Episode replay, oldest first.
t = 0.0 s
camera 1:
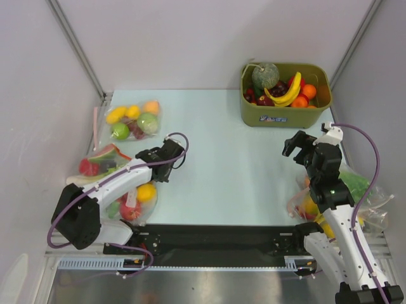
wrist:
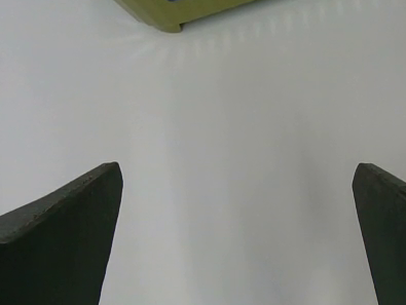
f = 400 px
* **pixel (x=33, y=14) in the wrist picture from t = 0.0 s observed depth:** 59.1cm
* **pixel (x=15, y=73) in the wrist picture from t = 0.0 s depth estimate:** 56.2cm
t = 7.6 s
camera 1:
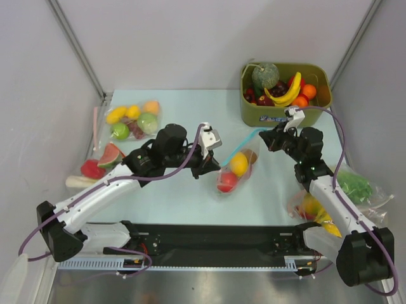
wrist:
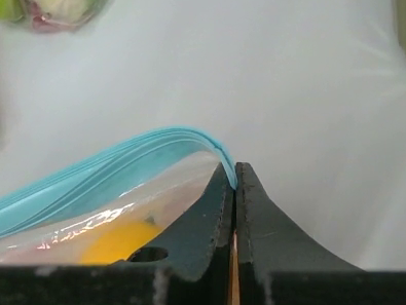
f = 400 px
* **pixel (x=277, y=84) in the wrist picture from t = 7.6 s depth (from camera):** 43.8cm
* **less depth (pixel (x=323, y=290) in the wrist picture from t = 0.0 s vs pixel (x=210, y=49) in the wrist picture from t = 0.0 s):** pixel (x=323, y=290) in the wrist picture from t = 0.0 s
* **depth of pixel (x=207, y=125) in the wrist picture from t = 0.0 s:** 42.2cm
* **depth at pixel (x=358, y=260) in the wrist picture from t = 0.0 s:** 31.8cm
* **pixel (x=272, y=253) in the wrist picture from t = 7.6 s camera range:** 7.3cm
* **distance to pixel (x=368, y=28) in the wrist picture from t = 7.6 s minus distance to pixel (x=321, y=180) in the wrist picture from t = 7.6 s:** 5.7cm
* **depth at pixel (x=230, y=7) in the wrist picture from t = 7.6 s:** 52.2cm
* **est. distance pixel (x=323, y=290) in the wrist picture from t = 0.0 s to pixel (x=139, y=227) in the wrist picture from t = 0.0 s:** 19.0cm
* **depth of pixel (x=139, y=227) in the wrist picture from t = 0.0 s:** 41.2cm
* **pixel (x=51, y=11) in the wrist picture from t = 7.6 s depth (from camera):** 60.6cm
